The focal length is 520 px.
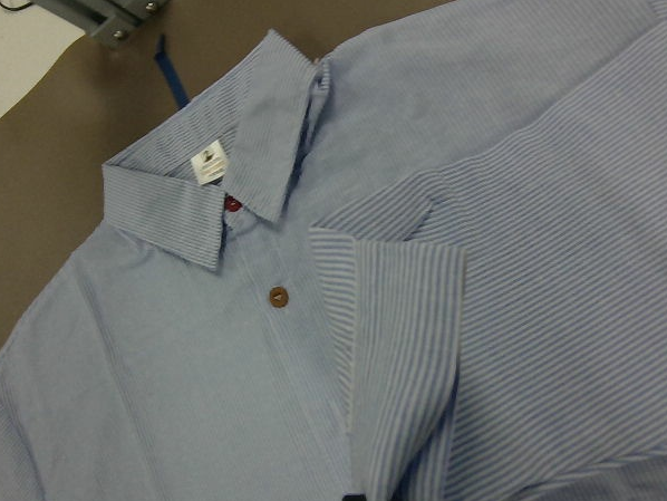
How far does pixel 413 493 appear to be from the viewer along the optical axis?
155 millimetres

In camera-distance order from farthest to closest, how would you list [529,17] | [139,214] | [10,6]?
[10,6], [139,214], [529,17]

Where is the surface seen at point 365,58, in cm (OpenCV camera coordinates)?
(1.9, -11.7, 31.5)

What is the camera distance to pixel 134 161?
37.9cm

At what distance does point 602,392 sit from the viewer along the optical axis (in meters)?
0.251

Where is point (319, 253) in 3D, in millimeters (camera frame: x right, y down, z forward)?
(-6, 2, 236)

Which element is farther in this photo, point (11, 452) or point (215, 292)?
point (11, 452)

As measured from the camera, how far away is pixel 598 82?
0.863 feet

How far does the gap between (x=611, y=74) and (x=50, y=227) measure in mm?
402

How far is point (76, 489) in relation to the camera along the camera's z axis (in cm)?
38.2

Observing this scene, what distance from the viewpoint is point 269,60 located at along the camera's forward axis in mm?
329

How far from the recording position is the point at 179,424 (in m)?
0.348

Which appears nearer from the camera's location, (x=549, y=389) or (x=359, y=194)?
(x=549, y=389)

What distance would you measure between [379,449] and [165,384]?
9.45 inches

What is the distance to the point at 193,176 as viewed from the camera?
36.0 centimetres

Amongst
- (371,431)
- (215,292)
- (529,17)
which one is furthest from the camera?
(215,292)

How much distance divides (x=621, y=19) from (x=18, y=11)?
0.635 metres

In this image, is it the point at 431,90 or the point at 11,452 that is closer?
the point at 431,90

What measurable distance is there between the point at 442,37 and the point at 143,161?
22.4cm

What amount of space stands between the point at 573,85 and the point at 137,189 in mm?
287

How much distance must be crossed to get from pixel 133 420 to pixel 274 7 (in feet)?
0.991

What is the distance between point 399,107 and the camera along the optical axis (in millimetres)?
305

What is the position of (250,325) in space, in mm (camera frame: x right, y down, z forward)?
(-54, 48, 331)
